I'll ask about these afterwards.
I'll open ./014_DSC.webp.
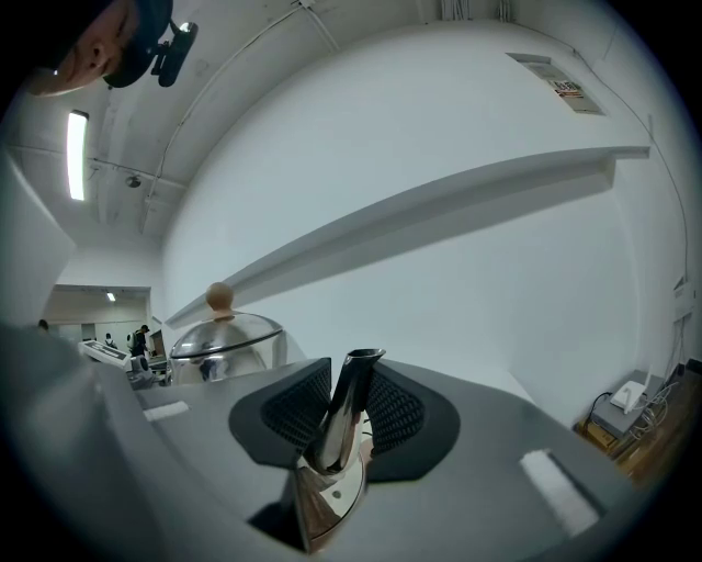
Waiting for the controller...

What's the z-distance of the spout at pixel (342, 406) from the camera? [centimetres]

8.9 cm

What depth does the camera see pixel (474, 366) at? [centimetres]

47.6 cm

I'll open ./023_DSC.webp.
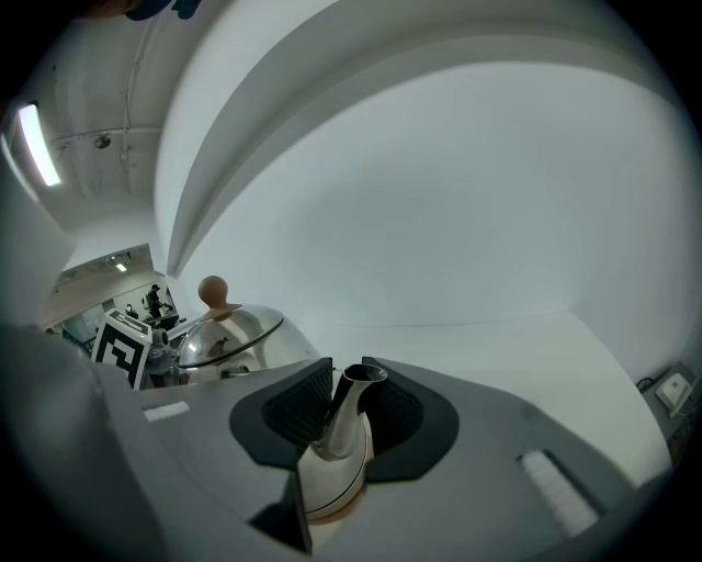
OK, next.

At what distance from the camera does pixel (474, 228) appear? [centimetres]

25.6 cm

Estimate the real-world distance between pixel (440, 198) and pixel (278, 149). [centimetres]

45.6 cm

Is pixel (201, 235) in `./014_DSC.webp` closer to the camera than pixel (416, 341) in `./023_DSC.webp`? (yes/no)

no

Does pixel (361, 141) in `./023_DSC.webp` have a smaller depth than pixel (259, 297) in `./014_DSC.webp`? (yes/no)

yes

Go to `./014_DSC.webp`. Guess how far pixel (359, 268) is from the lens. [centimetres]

65.2 cm

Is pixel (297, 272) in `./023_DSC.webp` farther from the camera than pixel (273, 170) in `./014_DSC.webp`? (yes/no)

no

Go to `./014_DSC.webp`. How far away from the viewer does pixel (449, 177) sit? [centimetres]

40.3 cm

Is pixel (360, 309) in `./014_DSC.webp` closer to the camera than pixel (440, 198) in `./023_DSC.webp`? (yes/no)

no

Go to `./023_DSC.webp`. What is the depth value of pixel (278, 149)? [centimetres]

38.7 cm

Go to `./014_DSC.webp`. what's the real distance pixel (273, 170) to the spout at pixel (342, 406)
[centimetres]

92.0 cm

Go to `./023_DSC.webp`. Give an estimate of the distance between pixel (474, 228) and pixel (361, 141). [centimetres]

28.6 cm

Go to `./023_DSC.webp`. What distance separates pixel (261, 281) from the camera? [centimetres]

61.1 cm

